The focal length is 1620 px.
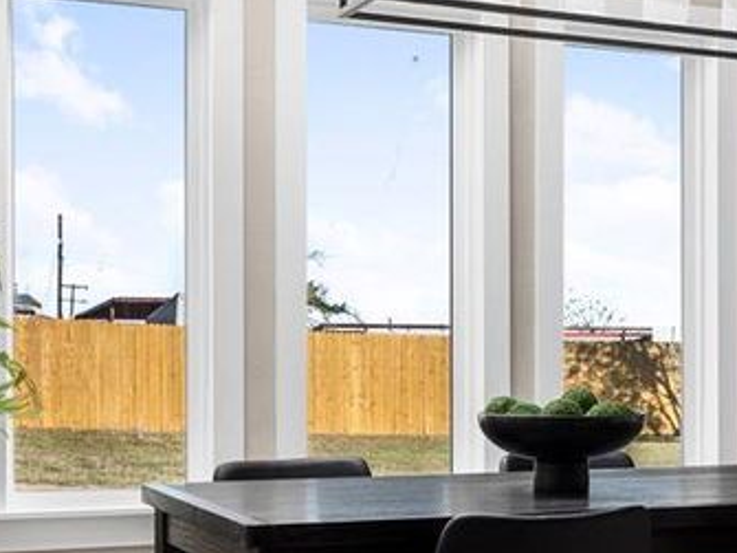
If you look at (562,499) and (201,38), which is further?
(201,38)

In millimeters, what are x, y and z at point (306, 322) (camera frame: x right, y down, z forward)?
(-186, 144, 5051)

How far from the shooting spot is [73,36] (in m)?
4.99

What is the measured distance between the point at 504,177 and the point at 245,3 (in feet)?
3.22

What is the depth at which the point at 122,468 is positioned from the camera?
495cm

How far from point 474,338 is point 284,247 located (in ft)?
2.37

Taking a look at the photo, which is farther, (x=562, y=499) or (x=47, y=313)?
(x=47, y=313)

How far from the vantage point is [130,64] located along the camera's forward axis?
504 cm

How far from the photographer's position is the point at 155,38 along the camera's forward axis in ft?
16.6

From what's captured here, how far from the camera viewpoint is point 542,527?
2808 millimetres

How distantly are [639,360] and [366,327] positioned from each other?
1.01 meters

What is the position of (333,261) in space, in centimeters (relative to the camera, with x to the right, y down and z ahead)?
(-11, -5, 521)

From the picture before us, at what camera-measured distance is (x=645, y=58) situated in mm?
5592

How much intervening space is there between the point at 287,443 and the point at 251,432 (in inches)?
4.4

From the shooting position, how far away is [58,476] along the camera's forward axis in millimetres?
4899

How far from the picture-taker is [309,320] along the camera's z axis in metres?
5.13

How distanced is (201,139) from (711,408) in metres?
1.96

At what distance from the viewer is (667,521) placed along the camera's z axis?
127 inches

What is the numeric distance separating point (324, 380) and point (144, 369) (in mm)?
571

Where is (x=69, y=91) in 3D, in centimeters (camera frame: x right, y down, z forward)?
(-88, -54, 498)
